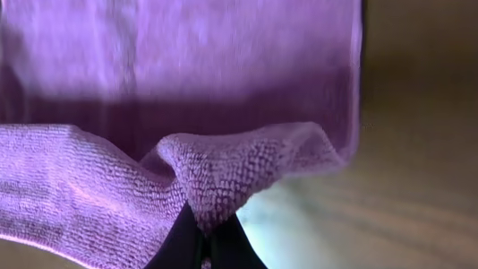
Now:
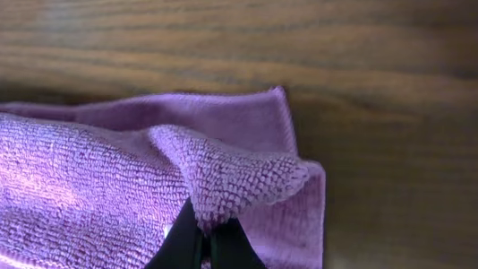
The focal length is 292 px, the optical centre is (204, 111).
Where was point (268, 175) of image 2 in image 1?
moved
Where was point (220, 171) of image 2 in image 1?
moved
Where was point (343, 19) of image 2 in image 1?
out of view
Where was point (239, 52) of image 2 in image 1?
out of view
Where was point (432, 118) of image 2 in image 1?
out of view
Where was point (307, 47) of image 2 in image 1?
out of view
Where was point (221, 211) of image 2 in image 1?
on the gripper
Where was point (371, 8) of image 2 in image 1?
out of view
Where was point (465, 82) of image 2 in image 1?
out of view
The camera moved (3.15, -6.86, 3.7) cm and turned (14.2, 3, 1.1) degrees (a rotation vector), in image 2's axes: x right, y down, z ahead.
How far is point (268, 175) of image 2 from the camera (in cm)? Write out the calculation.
Same point in image 1: it moved, so can't triangulate
Estimated depth ≈ 9.4 cm
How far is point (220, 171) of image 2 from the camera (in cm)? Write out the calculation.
Same point in image 1: it moved, so can't triangulate
Estimated depth ≈ 9.5 cm
